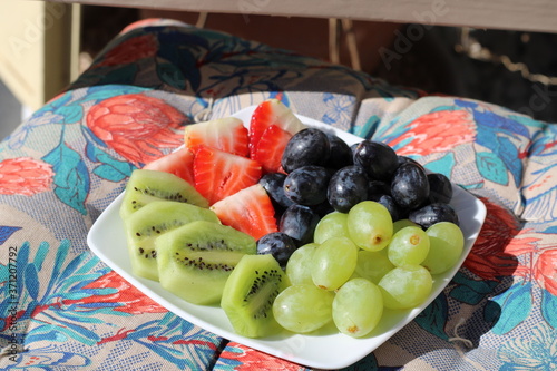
longest dimension the fruit salad
Measure in metres. No need to be exact. Answer: 0.17
Could you tell me the width of the strawberry slice near (223, 173) in metres? No need to be exact. Answer: 0.03
Set the gripper width for the kiwi slice near (201, 260): how wide is it in metres? No need to be exact. Answer: 0.04
how wide would u say the green grape near (303, 308) is
Measure in metres. No need to be exact. Answer: 0.02
